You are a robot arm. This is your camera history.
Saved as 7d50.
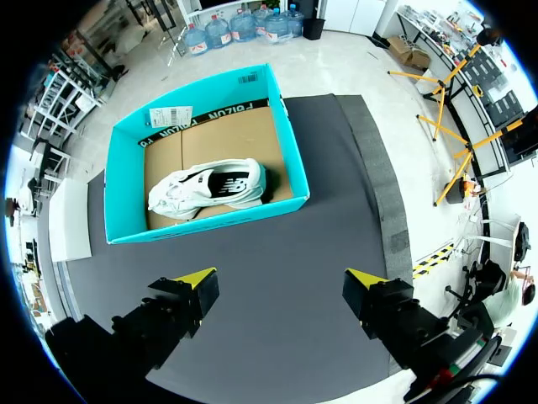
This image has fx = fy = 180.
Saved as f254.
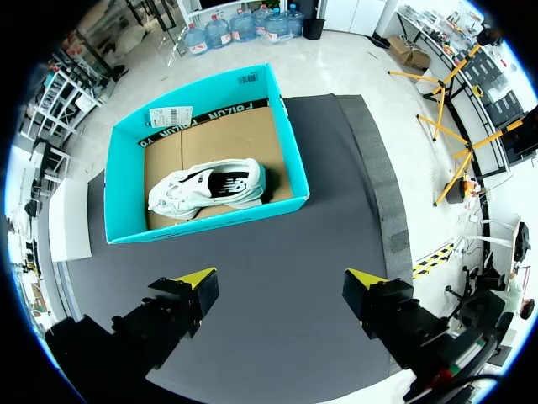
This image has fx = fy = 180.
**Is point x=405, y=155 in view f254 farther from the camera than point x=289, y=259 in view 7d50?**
yes

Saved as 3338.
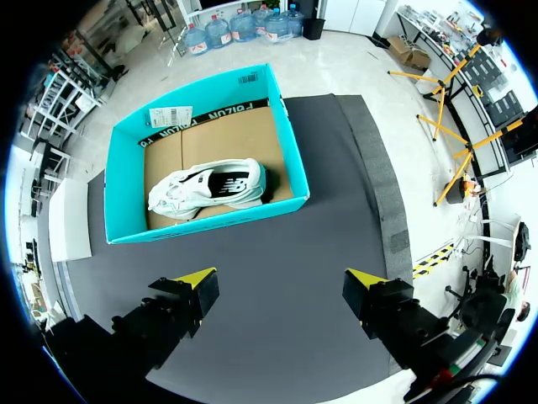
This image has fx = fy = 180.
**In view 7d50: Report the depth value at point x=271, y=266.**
371 mm

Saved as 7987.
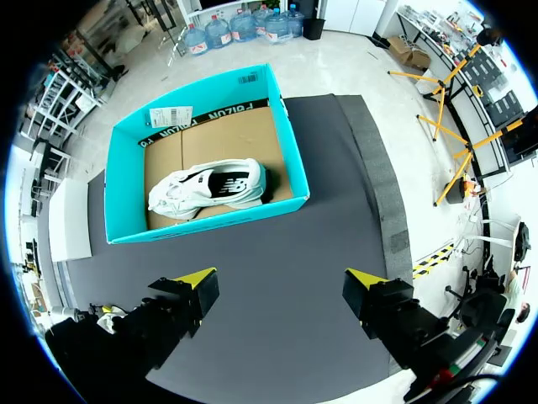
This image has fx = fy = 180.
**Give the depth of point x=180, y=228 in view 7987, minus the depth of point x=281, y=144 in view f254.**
-115 mm

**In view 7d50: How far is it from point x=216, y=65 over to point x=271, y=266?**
2072 mm

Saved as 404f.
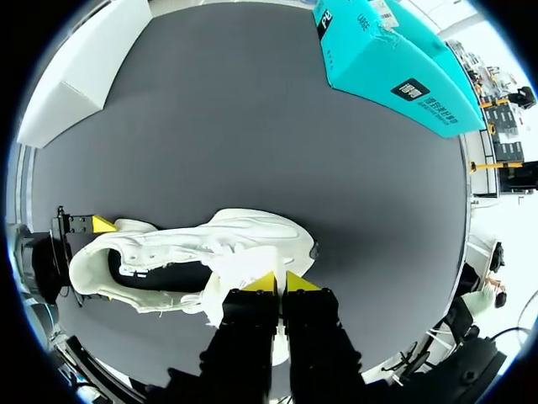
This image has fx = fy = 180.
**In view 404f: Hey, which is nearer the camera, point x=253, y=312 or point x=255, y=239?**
point x=253, y=312

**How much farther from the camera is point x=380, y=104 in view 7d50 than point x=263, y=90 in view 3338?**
955 mm

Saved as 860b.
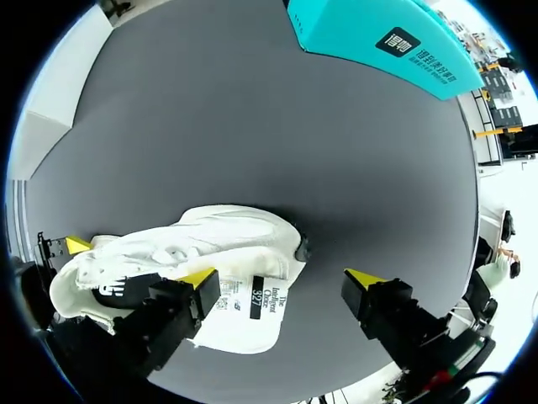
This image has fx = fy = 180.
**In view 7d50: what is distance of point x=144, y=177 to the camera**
386 mm

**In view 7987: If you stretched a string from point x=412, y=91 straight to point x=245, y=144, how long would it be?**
2263 mm

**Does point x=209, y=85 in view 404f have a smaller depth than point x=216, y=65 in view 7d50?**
yes

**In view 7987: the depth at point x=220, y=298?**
360 mm

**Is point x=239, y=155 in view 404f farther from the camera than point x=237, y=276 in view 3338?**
no

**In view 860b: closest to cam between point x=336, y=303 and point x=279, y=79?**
point x=279, y=79

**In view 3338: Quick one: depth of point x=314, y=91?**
1309 mm

